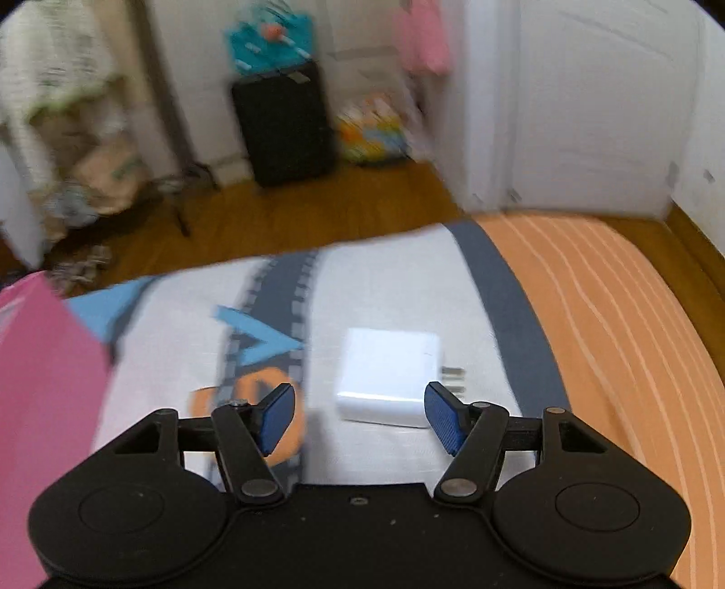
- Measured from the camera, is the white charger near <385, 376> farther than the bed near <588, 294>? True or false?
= False.
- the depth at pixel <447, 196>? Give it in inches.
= 45.9
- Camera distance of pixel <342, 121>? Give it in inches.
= 50.6
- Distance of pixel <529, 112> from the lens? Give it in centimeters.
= 78.5
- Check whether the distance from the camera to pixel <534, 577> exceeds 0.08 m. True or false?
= False.
